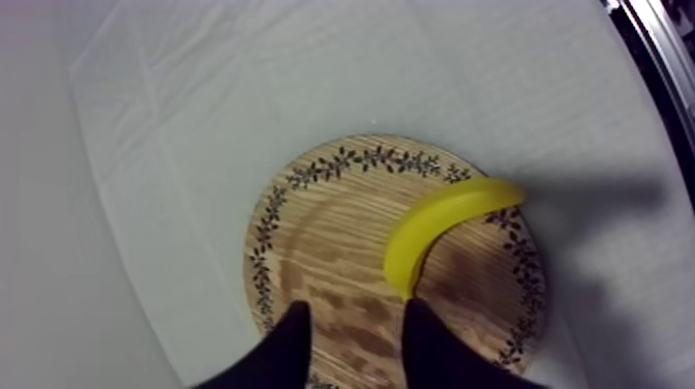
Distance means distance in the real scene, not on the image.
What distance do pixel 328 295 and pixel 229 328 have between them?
188 mm

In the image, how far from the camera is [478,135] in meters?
0.297

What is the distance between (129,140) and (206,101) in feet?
0.550

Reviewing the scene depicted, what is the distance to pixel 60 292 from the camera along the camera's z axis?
48.7cm

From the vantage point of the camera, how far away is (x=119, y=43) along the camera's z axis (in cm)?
46.4

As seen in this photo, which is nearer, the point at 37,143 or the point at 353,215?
the point at 353,215

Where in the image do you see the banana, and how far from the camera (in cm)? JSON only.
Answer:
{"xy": [439, 222], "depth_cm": 30.2}

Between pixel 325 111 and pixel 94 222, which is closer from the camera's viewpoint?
pixel 325 111

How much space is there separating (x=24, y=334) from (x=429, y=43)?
65.6 centimetres

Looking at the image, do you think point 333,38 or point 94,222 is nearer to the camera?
point 333,38

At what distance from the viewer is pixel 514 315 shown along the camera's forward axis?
0.300 m

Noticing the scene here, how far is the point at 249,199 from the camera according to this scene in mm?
412

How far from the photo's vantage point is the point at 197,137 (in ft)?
1.401

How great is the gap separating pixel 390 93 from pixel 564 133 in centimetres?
14.3

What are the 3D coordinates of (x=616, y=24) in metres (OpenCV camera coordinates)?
(0.201, -0.129, 0.227)

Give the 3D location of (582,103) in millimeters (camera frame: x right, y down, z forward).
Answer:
(175, -70, 255)

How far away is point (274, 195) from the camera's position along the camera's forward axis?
0.375m

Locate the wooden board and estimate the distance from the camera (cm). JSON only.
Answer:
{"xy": [341, 238], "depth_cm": 35.6}

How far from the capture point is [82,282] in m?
0.511
